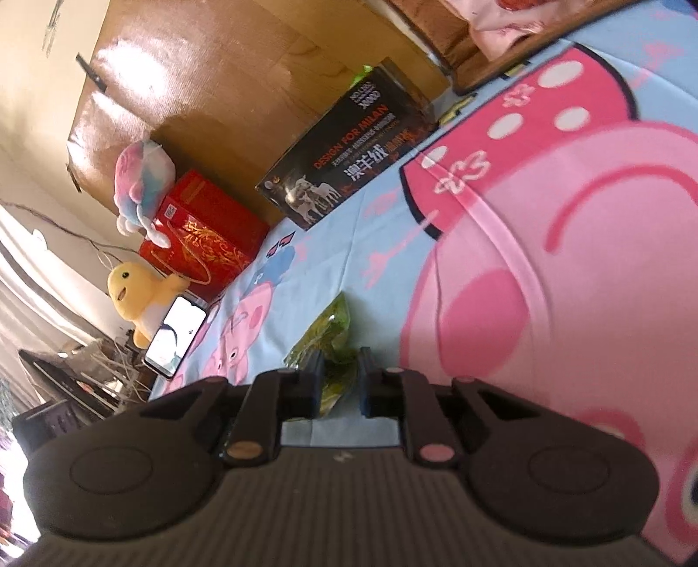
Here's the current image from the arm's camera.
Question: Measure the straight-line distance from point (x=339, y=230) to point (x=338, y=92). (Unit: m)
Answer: About 0.251 m

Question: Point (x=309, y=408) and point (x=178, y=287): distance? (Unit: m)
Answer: About 0.587 m

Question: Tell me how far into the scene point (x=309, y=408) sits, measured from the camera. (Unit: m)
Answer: About 0.090 m

